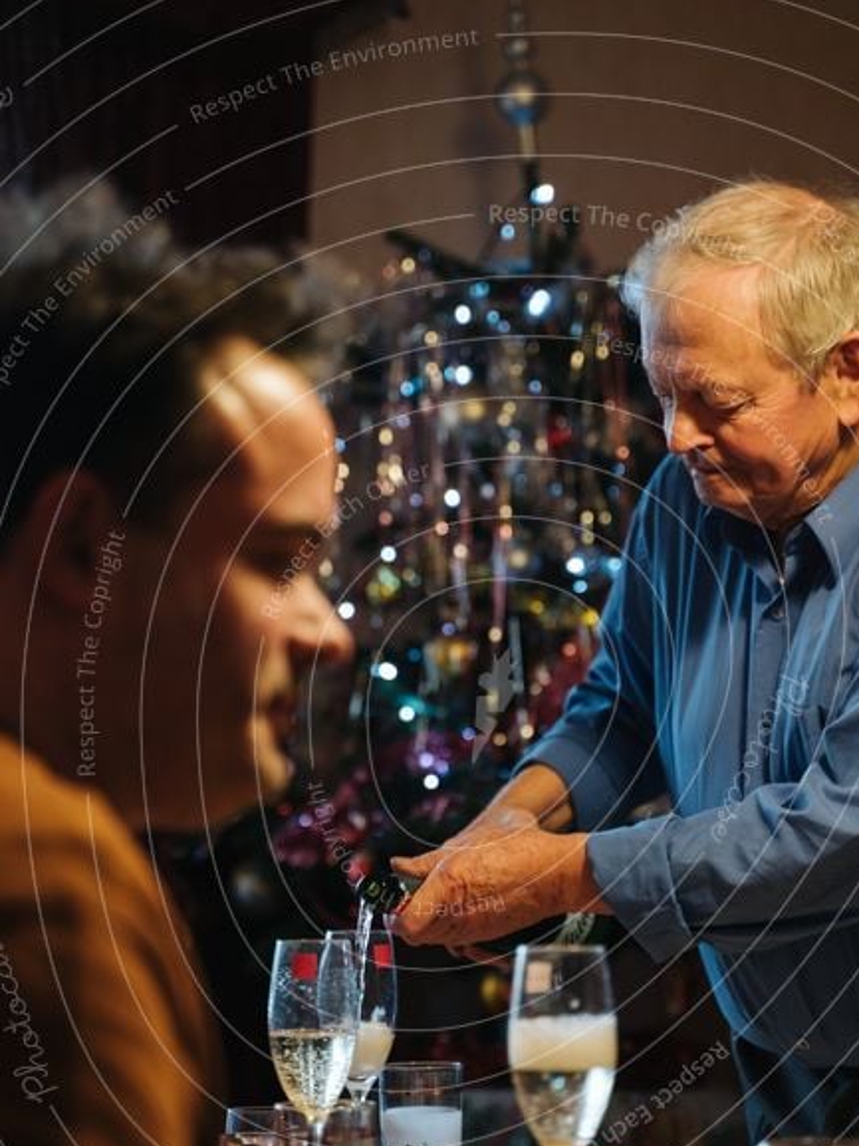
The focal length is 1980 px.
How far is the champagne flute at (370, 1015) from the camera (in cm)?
194.1
